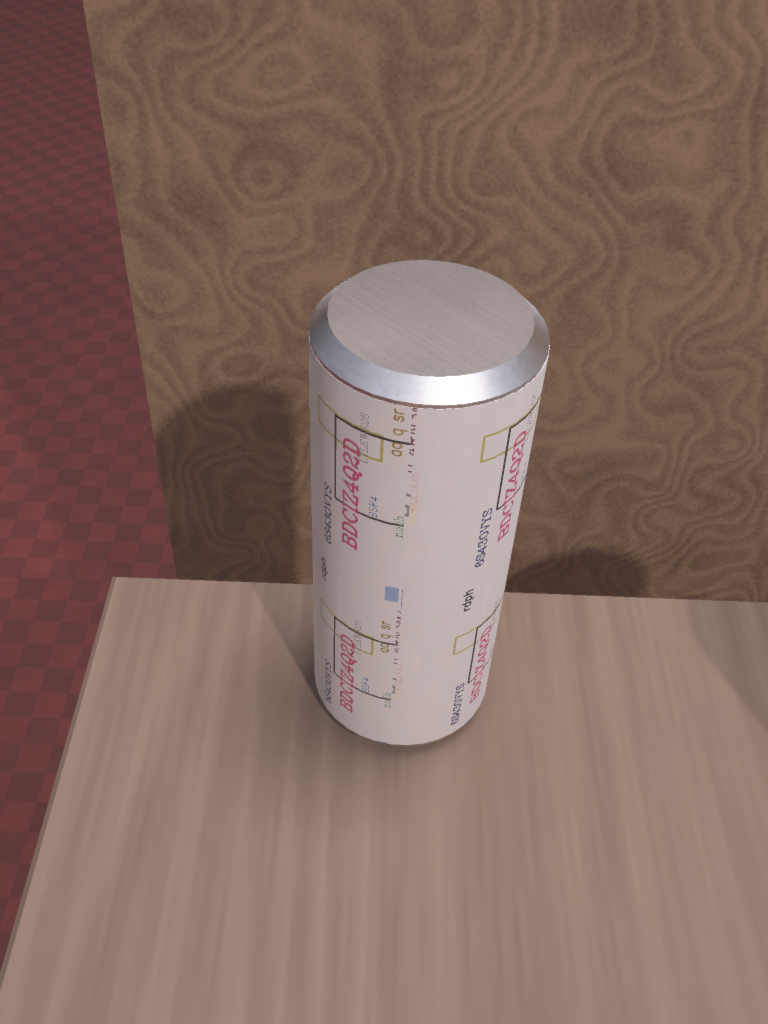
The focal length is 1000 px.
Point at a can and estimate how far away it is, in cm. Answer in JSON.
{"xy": [416, 488], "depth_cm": 21.6}
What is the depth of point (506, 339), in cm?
21.1
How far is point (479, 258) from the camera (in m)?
0.373
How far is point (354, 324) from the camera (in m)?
0.212
